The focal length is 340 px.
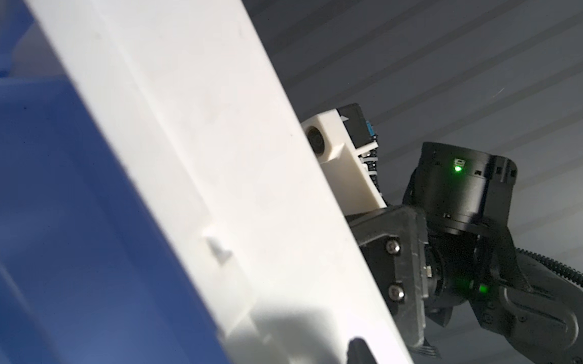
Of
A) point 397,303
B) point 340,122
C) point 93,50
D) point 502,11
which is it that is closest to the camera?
point 93,50

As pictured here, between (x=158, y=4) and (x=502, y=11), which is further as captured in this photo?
(x=502, y=11)

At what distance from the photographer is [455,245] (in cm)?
27.2

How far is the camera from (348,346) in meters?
0.091

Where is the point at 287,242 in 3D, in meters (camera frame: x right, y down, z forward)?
(-0.001, 0.016, 0.101)

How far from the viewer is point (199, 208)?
82mm

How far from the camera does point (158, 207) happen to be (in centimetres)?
7.5

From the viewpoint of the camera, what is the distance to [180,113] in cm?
8.6

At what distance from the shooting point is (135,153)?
2.93 inches

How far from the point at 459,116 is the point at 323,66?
0.218 m

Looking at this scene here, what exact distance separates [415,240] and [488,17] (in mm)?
434

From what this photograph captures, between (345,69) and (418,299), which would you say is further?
(345,69)

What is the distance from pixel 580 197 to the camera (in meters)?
0.475

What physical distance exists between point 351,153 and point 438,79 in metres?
0.339

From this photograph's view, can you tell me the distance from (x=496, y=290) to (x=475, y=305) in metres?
0.023

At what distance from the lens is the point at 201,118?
8.9 cm

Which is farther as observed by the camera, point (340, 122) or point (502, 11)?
point (502, 11)

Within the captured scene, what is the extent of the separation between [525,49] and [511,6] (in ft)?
0.196

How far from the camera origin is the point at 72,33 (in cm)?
7.2

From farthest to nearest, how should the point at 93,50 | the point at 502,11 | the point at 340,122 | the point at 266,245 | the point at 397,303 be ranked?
the point at 502,11, the point at 340,122, the point at 397,303, the point at 266,245, the point at 93,50

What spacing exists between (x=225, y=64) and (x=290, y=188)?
39 mm

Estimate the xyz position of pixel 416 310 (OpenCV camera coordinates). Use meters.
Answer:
(0.062, 0.059, 0.171)

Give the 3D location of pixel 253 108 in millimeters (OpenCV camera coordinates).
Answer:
(-11, -21, 102)
